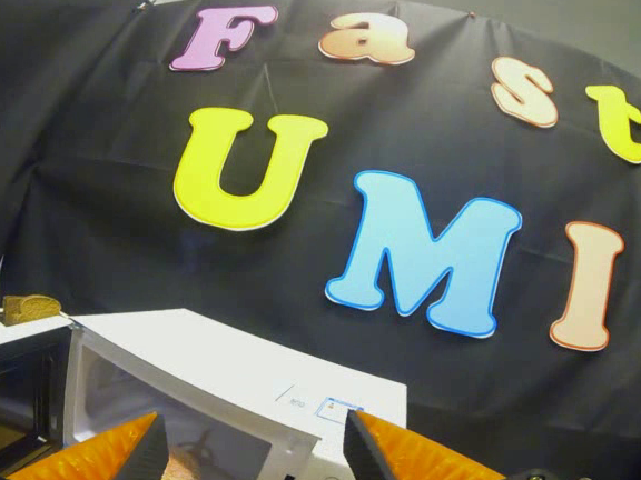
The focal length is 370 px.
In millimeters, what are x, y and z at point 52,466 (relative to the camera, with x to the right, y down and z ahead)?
(-83, 83, 68)

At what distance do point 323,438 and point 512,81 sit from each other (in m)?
0.98

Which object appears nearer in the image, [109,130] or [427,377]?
[427,377]

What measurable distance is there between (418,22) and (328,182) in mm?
676

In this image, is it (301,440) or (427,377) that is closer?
(301,440)

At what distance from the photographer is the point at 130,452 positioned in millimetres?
92

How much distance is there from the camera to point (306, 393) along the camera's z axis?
0.33 meters

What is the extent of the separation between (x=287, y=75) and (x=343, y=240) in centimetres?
52.1

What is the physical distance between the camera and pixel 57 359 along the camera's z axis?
31.0cm

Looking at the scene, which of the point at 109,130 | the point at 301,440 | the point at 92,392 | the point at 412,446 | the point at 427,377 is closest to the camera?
the point at 412,446

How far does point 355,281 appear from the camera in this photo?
679 millimetres

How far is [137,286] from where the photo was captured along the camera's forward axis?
0.76m

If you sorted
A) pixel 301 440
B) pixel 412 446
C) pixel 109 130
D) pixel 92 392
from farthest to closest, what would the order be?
pixel 109 130 → pixel 92 392 → pixel 301 440 → pixel 412 446

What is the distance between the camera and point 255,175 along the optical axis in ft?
2.57

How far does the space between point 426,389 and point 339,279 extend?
0.30 meters

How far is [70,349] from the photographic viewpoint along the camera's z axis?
0.33 metres

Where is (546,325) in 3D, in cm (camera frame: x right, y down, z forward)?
(47.0, 17.6, 60.2)

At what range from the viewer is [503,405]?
576mm

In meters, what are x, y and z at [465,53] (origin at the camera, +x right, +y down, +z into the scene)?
(0.422, -0.579, 0.799)

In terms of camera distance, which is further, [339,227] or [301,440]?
[339,227]

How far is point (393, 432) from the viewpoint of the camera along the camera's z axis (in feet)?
0.40

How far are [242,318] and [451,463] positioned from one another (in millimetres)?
654

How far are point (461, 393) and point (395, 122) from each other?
2.155ft
